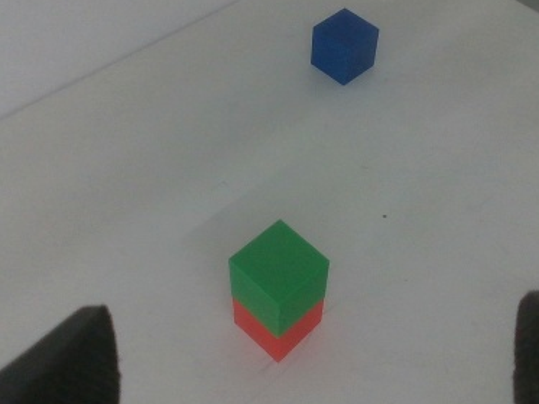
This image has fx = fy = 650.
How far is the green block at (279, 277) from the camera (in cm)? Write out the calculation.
True size ≈ 6.6 cm
Opposite edges: (247, 245), (310, 308)
Size in the image = sqrt((310 - 247)^2 + (308 - 245)^2) = 89 px
Distance = focal length * true size / size in the image = 650 * 6.6 / 89 = 48.2 cm
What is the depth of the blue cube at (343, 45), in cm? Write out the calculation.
True size ≈ 7.9 cm
Opposite edges: (315, 26), (372, 65)
Size in the image = sqrt((372 - 315)^2 + (65 - 26)^2) = 69 px
Distance = focal length * true size / size in the image = 650 * 7.9 / 69 = 74.4 cm
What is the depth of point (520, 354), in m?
0.12
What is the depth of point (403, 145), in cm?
67.0
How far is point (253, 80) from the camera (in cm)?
73.6
